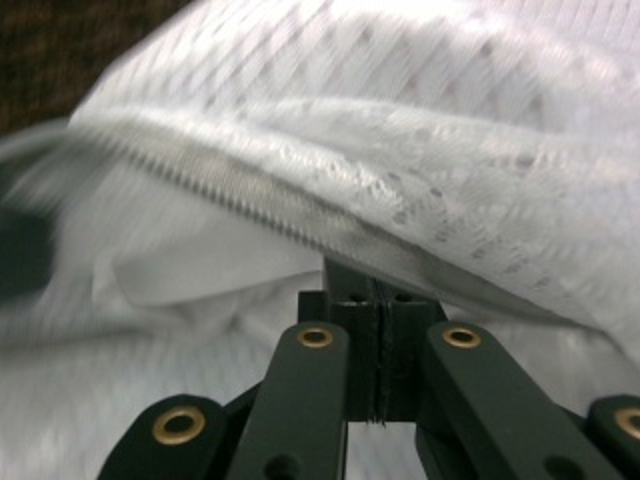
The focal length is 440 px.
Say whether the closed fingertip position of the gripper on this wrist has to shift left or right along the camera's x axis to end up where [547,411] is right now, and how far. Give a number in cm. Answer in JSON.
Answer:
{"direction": "right", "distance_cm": 2.0}

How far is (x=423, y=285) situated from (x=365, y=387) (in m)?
0.040

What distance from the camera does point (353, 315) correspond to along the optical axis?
8.4 centimetres

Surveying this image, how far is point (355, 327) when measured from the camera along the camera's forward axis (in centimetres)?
8.4

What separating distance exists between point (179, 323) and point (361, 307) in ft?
0.287

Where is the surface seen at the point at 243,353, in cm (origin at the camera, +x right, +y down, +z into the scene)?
(-2.6, 3.8, 14.6)

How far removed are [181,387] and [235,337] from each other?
0.024m

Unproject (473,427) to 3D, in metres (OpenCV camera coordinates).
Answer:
(0.020, 0.024, 0.056)

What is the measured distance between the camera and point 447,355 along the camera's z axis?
0.069 meters

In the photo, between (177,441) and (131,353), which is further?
(131,353)

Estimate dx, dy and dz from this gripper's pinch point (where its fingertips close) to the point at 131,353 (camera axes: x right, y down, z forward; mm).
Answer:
(-73, 31, 33)

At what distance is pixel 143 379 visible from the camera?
0.451ft

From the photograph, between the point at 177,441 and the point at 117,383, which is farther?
the point at 117,383

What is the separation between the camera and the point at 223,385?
0.136 m

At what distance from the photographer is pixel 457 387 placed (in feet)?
0.201

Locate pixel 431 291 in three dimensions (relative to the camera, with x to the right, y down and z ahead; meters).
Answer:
(0.030, 0.014, 0.117)

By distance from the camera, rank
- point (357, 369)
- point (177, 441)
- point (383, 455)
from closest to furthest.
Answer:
point (177, 441), point (357, 369), point (383, 455)

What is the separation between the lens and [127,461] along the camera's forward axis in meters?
0.051

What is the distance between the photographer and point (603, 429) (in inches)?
2.23

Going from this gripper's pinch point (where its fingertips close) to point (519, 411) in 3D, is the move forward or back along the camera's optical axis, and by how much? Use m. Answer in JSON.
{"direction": "back", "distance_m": 0.056}

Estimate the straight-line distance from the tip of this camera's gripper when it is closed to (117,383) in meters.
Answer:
0.087

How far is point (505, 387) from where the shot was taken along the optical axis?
2.40 inches

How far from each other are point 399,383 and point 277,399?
1.30 inches

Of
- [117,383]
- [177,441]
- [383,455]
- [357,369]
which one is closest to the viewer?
[177,441]

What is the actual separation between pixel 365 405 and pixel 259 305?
0.249 feet

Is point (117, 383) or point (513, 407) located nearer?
point (513, 407)
